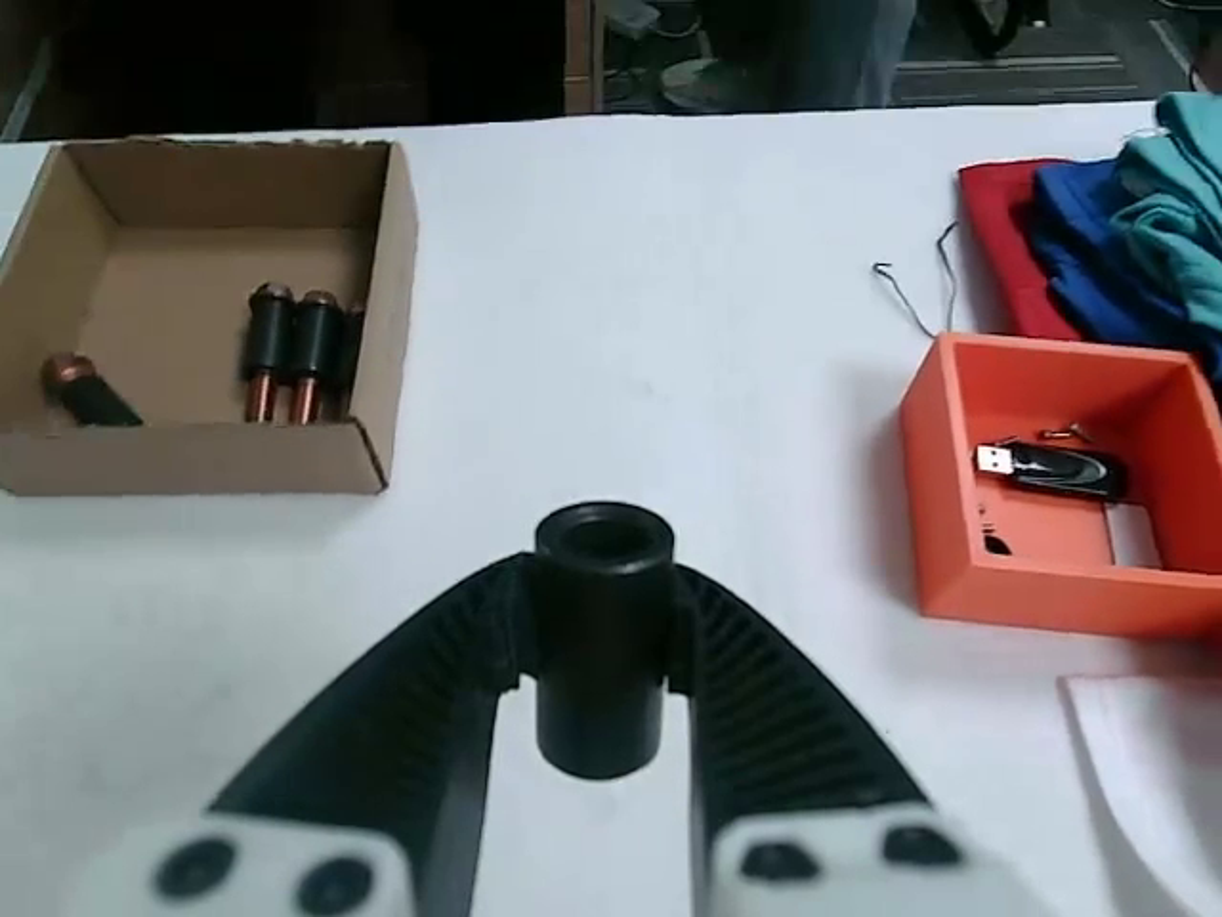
> Estimate the real-world distance between the black sleeve at [600, 640] and the USB stick at [1045, 467]. In cm, please. Use a full sentence.
The actual distance between the black sleeve and the USB stick is close to 28.7 cm.
> Can you estimate how wide the black sleeve actually is in cm? Use a full sentence.
Side to side, the width of the black sleeve is about 2.0 cm.
> For the log: distance between the cardboard box at [191, 459] and the orange tray at [1068, 575] in cm? Use a full sentence.
As the crow flies, the cardboard box to the orange tray is 31.2 cm.
